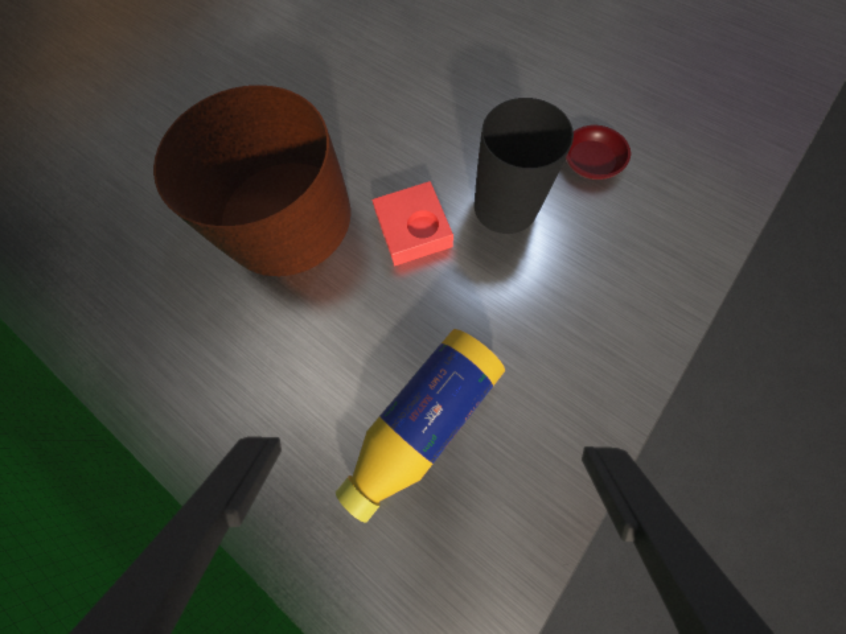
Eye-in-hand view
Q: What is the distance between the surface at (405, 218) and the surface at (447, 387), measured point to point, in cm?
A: 16.2
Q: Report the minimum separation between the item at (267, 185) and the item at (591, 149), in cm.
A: 21.3
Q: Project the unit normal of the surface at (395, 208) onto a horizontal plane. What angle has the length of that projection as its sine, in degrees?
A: 0
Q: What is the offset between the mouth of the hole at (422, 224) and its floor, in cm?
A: 0.9
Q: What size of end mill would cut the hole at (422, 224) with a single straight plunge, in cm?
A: 2.9
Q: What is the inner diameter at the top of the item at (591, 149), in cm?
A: 5.7
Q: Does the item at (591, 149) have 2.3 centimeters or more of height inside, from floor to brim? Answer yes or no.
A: No
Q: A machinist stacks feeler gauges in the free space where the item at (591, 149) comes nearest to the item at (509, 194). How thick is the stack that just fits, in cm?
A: 3.9
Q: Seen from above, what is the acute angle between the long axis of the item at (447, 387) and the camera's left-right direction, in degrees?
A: 50
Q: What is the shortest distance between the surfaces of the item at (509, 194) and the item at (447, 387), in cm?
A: 11.3
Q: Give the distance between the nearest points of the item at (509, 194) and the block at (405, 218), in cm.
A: 3.2
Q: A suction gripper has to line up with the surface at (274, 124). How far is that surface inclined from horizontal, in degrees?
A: 88
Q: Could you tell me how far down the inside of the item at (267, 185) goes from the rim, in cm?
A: 8.4
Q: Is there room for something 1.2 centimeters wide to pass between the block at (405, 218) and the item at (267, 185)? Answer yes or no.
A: Yes
